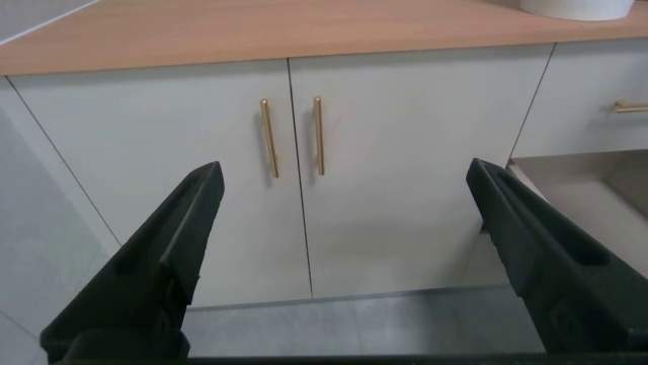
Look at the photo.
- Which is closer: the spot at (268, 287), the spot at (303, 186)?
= spot at (303, 186)
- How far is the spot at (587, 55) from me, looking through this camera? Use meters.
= 0.52
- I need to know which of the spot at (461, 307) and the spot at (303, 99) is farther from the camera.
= spot at (461, 307)
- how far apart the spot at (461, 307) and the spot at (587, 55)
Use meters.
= 0.74
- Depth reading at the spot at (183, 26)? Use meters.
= 0.54
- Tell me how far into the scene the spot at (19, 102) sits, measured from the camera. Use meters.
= 0.48
